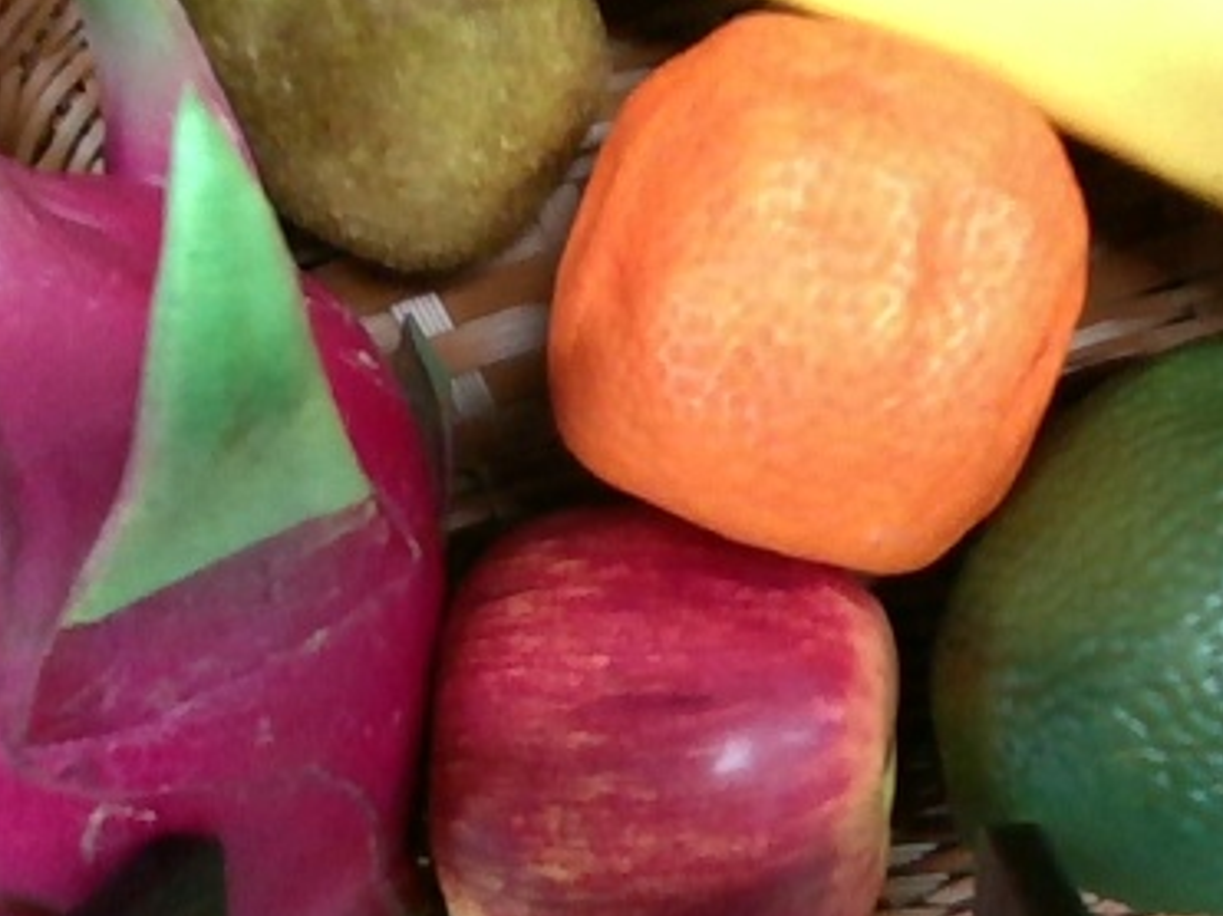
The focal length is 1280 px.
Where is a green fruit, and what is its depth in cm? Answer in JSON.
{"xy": [403, 37], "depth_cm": 16.7}
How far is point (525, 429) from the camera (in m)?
0.22
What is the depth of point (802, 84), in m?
0.15
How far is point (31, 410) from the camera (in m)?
0.13
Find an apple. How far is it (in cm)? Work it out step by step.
Pixel: (667, 696)
Opposite edges: (434, 751), (892, 778)
Span in pixels = sqrt((892 - 434)^2 + (778 - 751)^2) = 459 px
Physical span ≈ 5.9 cm
Distance from the camera = focal length * physical span / span in pixels = 1280 * 5.9 / 459 = 16.5 cm
